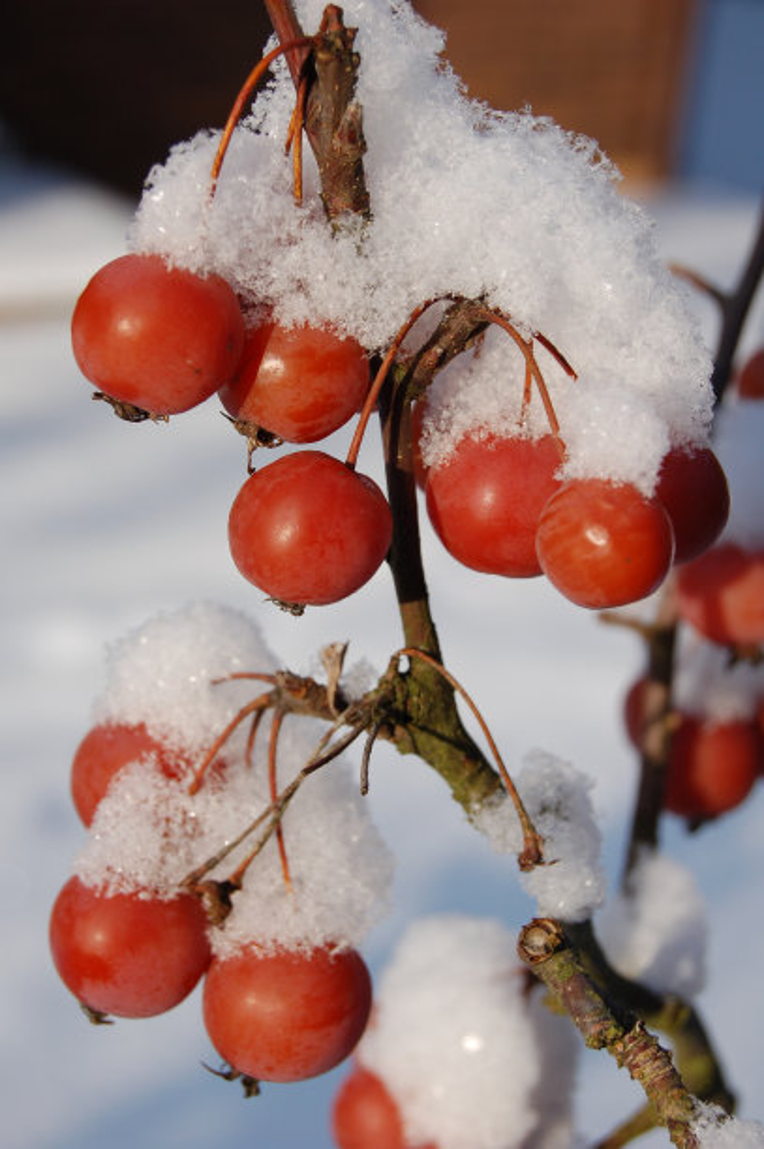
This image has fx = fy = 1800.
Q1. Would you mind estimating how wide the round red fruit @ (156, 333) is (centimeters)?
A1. 1.9 cm

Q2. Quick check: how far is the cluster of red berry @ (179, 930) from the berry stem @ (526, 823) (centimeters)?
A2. 4.7 cm

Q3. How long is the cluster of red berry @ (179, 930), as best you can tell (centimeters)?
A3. 4.9 cm

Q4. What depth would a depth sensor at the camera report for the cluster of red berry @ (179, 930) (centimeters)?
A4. 22.5 cm

